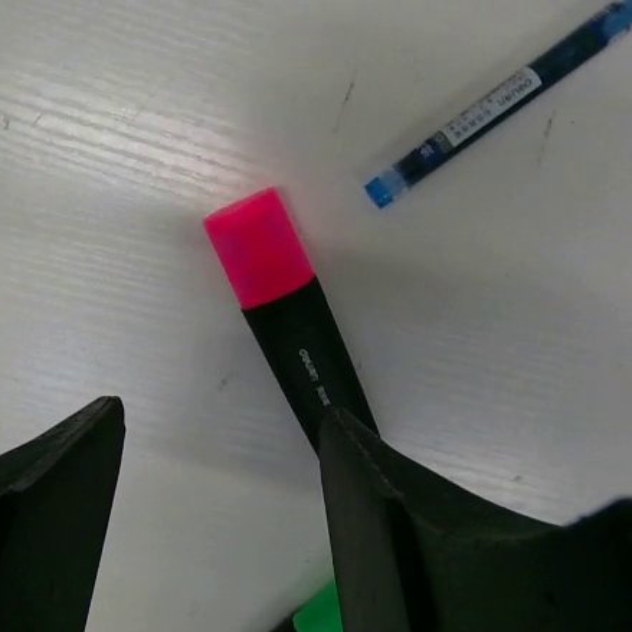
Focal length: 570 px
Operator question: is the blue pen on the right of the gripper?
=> yes
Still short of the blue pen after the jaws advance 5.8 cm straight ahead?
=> yes
